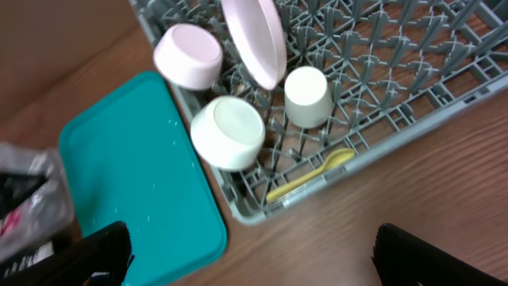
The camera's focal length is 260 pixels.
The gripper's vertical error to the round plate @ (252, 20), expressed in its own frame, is 7.7 cm up.
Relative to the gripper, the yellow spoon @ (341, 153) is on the right.
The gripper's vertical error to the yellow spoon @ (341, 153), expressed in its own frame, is 11.8 cm down.
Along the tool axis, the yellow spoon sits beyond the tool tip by 29.9 cm.
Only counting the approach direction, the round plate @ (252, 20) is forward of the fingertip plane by 37.0 cm.
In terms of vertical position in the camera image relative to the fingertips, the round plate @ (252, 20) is further up.
